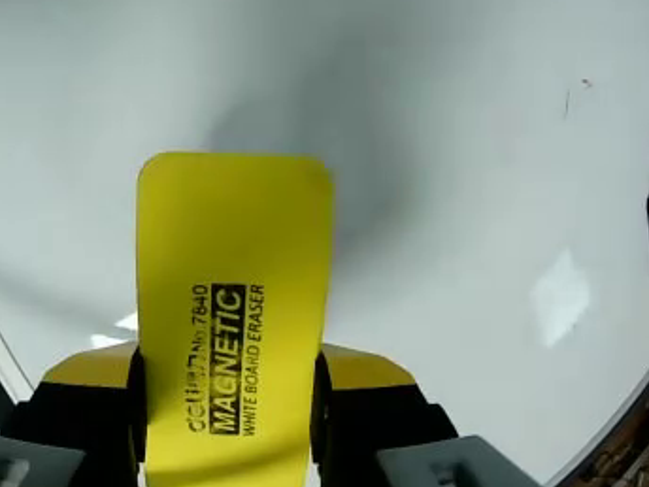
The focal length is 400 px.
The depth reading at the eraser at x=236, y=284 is 9.0 cm.
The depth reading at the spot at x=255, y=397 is 9.3 cm.
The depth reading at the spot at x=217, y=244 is 8.8 cm.
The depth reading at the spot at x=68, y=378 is 7.0 cm.
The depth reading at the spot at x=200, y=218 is 8.6 cm.
